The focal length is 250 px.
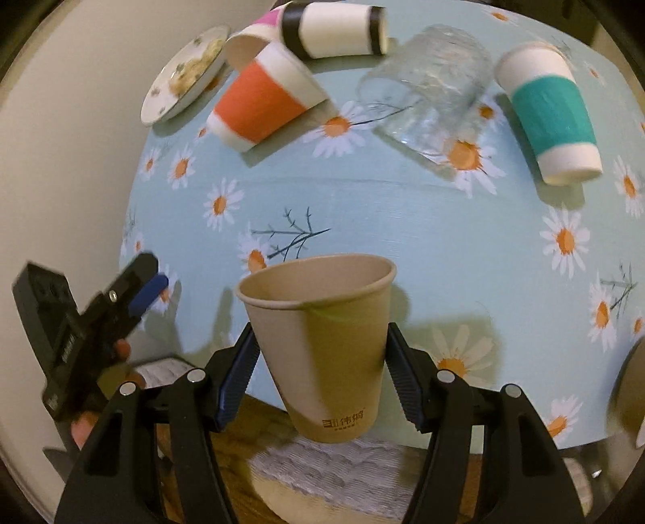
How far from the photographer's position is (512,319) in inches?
5.17

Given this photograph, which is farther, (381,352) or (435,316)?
(435,316)

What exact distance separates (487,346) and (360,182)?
0.152 metres

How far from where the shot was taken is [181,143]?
269mm

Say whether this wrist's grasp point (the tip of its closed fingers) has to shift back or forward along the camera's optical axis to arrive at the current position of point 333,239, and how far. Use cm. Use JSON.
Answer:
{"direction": "forward", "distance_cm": 5.4}

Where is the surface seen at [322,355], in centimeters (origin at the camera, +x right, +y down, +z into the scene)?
(0.1, 3.2, 8.6)

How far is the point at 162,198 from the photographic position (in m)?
0.275

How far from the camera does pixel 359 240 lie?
0.176m

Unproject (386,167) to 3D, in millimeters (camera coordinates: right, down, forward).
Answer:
(50, -75, 170)

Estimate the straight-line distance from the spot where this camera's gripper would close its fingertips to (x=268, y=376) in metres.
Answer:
0.104

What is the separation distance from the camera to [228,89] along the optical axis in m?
0.160

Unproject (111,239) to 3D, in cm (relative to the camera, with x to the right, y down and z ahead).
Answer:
(-56.4, -7.8, 49.3)

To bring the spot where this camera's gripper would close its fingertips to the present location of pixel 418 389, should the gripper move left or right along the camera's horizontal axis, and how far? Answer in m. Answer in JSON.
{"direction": "right", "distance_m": 0.032}

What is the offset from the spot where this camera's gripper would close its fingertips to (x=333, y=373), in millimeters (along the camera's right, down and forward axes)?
(4, 4, -40)

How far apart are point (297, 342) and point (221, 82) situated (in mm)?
350

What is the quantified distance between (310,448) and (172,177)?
516 millimetres

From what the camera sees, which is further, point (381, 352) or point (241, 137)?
point (241, 137)

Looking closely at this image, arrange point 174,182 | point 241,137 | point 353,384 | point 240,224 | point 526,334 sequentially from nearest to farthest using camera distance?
1. point 353,384
2. point 526,334
3. point 241,137
4. point 240,224
5. point 174,182

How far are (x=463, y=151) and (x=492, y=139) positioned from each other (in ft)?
0.101

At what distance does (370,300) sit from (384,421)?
5.37 inches

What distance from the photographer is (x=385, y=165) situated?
17.0cm

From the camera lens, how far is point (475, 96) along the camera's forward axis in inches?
5.41

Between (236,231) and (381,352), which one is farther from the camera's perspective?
(236,231)

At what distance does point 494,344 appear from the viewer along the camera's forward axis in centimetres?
13.6

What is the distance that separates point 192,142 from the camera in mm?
259

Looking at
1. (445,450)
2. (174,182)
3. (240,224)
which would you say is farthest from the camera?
(174,182)

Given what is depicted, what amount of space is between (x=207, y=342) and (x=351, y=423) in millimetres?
183
